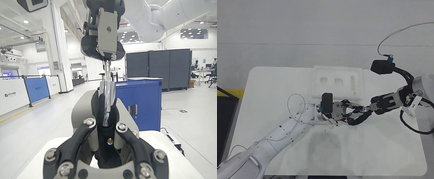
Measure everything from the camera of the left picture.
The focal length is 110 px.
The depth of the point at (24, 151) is 4.3 feet.
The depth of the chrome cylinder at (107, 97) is 0.4 feet.
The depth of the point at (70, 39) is 23.1 feet.
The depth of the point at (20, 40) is 17.1 feet.
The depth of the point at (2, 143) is 5.0 feet.
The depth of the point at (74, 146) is 0.2 feet.
